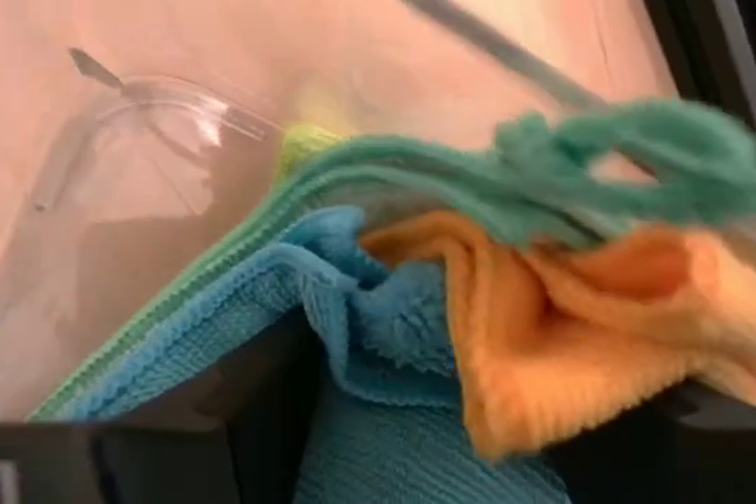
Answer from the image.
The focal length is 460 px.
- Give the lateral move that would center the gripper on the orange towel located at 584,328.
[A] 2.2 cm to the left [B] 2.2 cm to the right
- B
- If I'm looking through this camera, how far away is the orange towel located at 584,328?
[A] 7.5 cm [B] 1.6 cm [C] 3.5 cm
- A
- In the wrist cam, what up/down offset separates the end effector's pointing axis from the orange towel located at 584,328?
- 1.8 cm up
